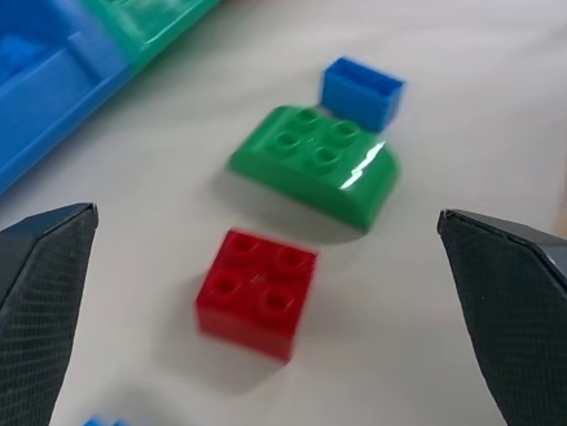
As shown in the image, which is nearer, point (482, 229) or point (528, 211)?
point (482, 229)

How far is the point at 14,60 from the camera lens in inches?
8.03

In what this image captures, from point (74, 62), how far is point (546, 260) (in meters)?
0.18

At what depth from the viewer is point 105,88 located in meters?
0.20

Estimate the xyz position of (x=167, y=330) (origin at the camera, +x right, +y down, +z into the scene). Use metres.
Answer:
(-0.038, 0.039, 0.167)

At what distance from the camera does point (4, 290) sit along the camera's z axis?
6.3 cm

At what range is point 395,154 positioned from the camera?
223mm

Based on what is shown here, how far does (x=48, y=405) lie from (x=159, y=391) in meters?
0.08

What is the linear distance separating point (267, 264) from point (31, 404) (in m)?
0.10

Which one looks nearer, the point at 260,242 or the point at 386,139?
the point at 260,242

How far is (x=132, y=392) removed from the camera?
15.3 cm

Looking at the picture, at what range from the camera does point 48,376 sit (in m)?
0.07

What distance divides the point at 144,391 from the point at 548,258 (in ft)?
0.40

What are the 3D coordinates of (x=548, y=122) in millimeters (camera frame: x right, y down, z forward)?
(116, -40, 235)

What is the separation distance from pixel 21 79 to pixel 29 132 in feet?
0.06

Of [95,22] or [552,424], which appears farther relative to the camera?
[95,22]

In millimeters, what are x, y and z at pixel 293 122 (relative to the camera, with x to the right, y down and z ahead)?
(4, -38, 212)

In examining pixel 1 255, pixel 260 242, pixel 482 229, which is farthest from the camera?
pixel 260 242

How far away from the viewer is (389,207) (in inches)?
8.12

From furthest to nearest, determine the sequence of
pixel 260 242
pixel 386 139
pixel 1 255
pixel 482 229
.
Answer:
pixel 386 139 > pixel 260 242 > pixel 482 229 > pixel 1 255

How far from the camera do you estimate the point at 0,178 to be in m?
0.17

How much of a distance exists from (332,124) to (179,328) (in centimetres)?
9.9

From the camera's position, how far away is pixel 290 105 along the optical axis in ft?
0.72
